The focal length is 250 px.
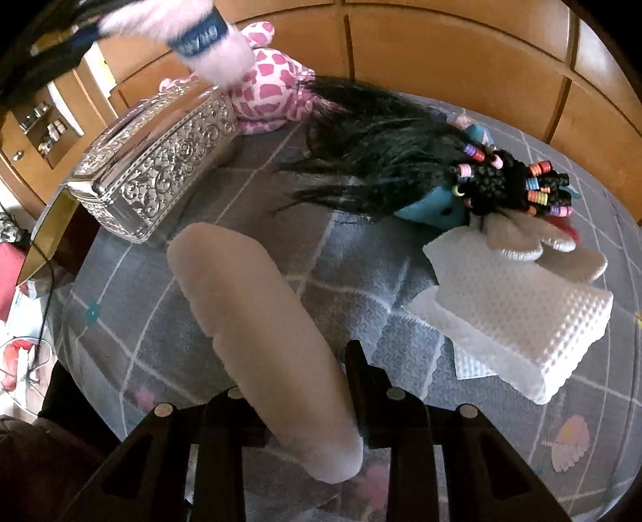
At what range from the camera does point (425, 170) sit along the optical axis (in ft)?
0.327

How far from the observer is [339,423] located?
0.070 metres

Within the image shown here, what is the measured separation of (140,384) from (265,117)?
27.7 cm

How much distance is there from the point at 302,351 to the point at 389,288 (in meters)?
0.097

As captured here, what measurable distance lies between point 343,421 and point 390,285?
0.341ft

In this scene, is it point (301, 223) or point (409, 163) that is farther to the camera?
point (301, 223)

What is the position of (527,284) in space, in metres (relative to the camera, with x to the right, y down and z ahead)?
(0.085, 0.001, 0.072)

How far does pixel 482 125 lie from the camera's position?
0.239 meters

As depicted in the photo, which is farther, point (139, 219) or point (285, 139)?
point (285, 139)

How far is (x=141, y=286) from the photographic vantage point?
0.181m

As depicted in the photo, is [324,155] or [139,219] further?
[139,219]

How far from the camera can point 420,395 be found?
0.123 metres

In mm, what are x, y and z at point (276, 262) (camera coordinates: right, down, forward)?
(-28, -13, 174)

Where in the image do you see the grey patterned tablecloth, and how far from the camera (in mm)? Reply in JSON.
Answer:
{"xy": [205, 345], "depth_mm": 151}

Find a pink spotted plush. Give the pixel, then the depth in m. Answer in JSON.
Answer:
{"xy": [269, 96], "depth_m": 0.191}

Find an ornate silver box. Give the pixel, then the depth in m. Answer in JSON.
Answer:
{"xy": [160, 160], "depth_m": 0.156}

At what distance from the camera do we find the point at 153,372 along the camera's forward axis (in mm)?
144

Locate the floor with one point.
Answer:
(41,383)

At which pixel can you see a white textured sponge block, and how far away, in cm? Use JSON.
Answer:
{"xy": [517, 313], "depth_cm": 7.0}

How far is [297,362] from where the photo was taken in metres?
0.073

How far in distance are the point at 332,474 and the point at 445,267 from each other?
0.383 ft

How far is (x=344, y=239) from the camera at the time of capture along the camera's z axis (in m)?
0.177
